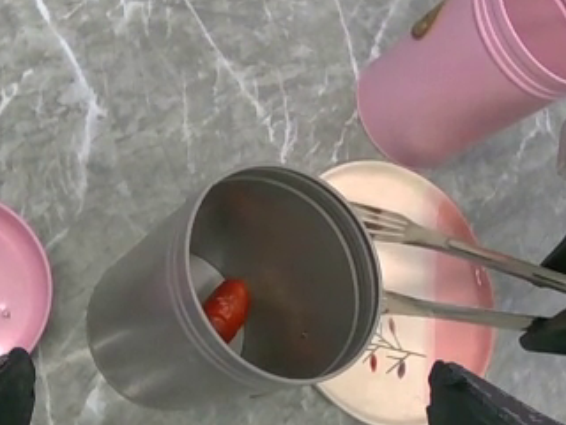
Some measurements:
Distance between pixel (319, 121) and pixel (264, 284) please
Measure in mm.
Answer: 187mm.
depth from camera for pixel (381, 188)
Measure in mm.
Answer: 562mm.
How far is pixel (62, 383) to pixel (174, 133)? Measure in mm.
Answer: 189mm.
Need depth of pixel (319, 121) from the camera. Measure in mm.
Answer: 562mm.
